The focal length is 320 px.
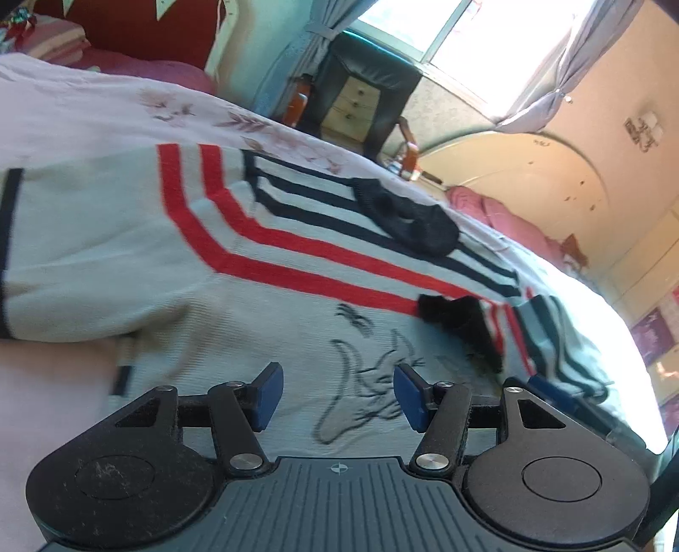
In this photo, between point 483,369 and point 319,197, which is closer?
point 483,369

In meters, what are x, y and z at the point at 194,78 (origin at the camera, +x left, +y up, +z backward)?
(0.652, 0.991, -1.087)

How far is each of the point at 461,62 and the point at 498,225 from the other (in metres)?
0.94

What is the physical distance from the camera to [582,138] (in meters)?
1.37

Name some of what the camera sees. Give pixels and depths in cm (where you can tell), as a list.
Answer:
- cat drawing (365, 394): 19.4 cm
- striped sweater (127, 263): 16.4 cm
- bed (84, 105)

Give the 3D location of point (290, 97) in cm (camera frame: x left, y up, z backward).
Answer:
(21.5, 89.4, -122.3)

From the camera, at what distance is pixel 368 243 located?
29.9 cm

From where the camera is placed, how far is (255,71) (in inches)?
49.32

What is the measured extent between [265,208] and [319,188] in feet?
0.27

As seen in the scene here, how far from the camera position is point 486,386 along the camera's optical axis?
25.4cm

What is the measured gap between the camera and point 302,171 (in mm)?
321

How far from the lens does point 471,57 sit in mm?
1208

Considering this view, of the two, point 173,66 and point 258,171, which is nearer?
point 258,171

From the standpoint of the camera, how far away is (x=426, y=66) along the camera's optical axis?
1.27 metres

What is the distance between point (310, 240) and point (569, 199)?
226.0 cm

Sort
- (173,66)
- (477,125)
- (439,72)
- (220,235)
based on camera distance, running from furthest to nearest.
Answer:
(477,125)
(439,72)
(173,66)
(220,235)

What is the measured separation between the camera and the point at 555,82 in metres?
1.14

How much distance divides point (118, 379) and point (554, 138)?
213.8cm
